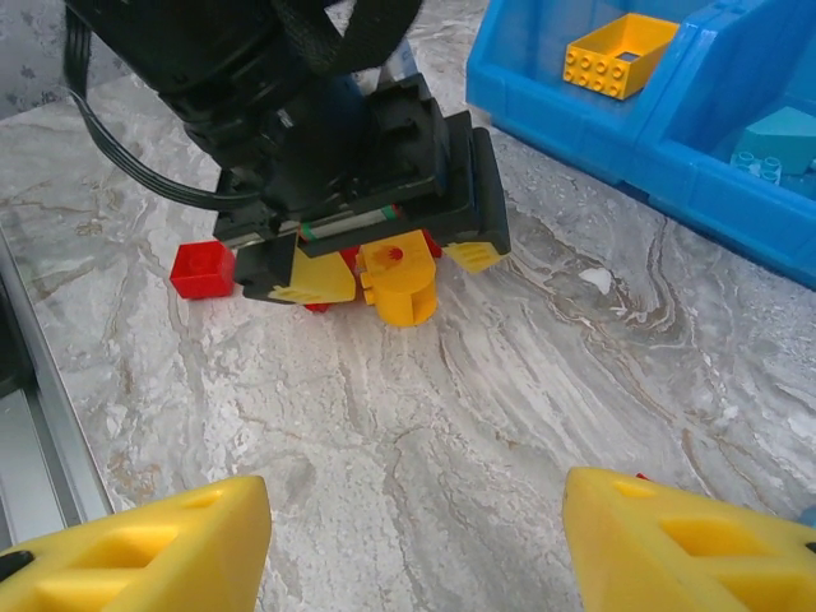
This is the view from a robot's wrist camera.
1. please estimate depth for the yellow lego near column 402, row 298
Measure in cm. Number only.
27.6
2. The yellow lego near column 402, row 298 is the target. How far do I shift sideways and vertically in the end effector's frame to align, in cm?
0.5 left / 4.2 down
